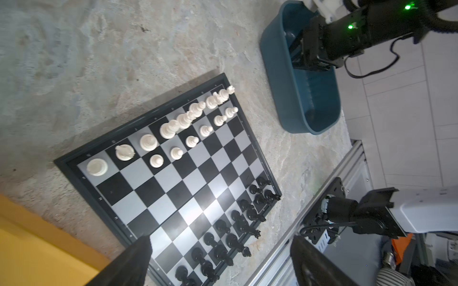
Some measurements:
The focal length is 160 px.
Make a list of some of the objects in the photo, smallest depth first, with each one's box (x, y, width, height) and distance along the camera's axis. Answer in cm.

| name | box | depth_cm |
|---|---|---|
| white chess piece | [115, 144, 20, 17] | 17.5 |
| white chess piece | [87, 158, 21, 18] | 17.7 |
| white chess piece | [160, 119, 20, 20] | 19.3 |
| white chess piece | [140, 134, 18, 17] | 19.4 |
| white chess piece | [150, 154, 14, 14] | 20.6 |
| white chess piece | [170, 147, 13, 13] | 21.6 |
| black and white chessboard | [55, 74, 226, 212] | 22.2 |
| white chess piece | [185, 136, 14, 12] | 23.3 |
| white chess piece | [200, 125, 13, 12] | 24.4 |
| black chess piece | [214, 245, 20, 21] | 24.7 |
| black chess piece | [215, 220, 15, 14] | 25.1 |
| black chess piece | [226, 233, 25, 24] | 25.6 |
| white chess piece | [214, 115, 13, 11] | 25.7 |
| white chess piece | [224, 107, 14, 11] | 26.8 |
| black chess piece | [235, 221, 25, 18] | 26.8 |
| black chess piece | [246, 208, 20, 14] | 28.2 |
| black chess piece | [249, 184, 14, 10] | 28.6 |
| black chess piece | [256, 177, 16, 12] | 29.9 |
| blue plastic bin | [260, 1, 81, 134] | 42.7 |

